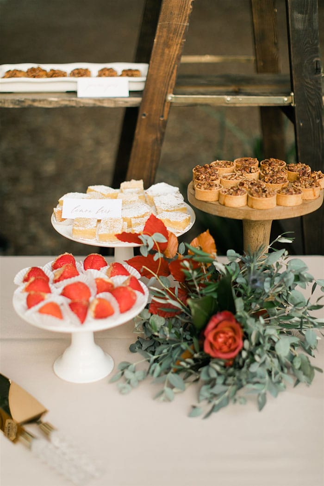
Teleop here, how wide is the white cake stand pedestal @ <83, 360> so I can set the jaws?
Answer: 0.10 m
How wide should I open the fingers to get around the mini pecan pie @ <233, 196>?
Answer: 0.05 m
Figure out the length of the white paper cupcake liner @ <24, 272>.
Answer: 0.07 m
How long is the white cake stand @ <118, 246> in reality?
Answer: 0.25 m
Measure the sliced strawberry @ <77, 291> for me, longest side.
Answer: 0.04 m
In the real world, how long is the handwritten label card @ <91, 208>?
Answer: 0.12 m
